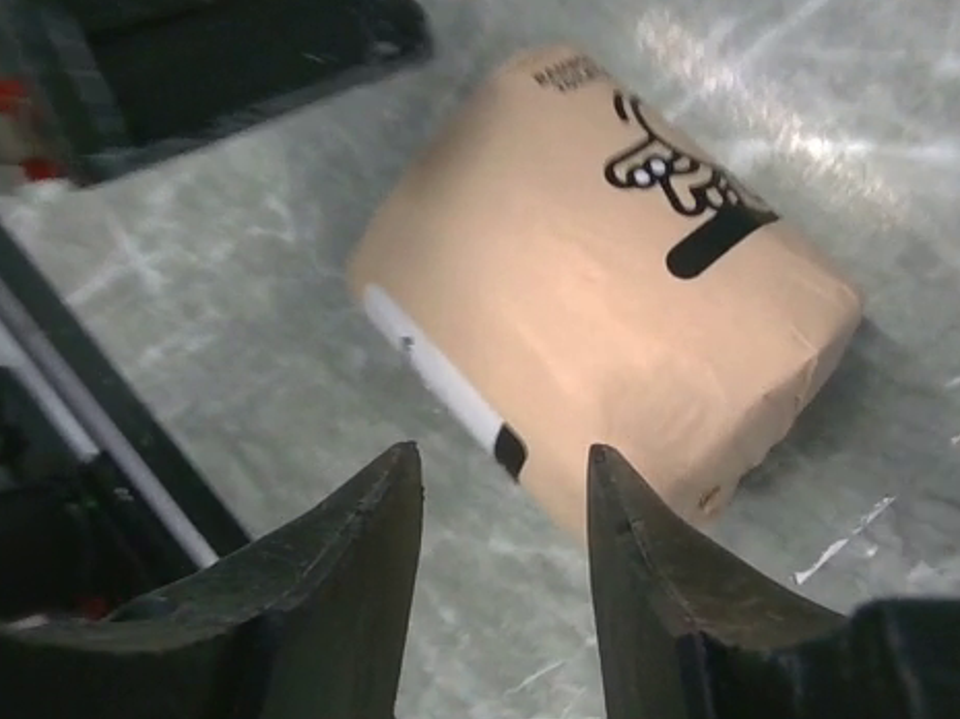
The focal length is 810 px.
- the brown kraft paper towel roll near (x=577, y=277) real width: 11.5 cm.
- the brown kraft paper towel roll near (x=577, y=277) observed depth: 19.6 cm.
